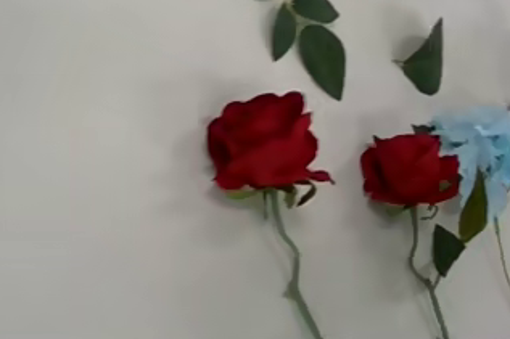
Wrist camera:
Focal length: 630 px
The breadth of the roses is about eight centimetres.
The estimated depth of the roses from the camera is forty-three centimetres.
